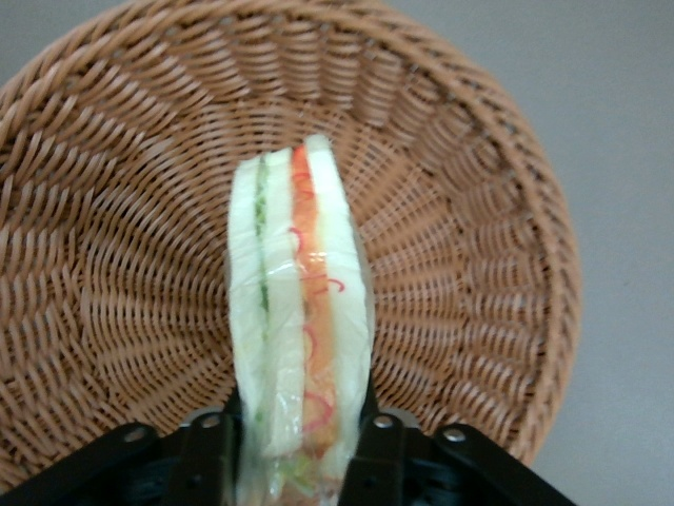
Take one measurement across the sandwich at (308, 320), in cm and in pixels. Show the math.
Physical size: about 4.8 cm
Edges: (230, 323), (374, 318)
Size in pixels = sqrt((374 - 230)^2 + (323 - 318)^2) = 144 px
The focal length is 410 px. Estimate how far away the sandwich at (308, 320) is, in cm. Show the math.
Distance from the camera = focal length * physical size / size in pixels = 410 * 4.8 / 144 = 13.7 cm
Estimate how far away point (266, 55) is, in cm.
19.1
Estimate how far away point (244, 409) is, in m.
0.129
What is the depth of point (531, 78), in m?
0.234
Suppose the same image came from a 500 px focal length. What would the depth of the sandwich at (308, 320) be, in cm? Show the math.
Distance from the camera = focal length * physical size / size in pixels = 500 * 4.8 / 144 = 16.7 cm
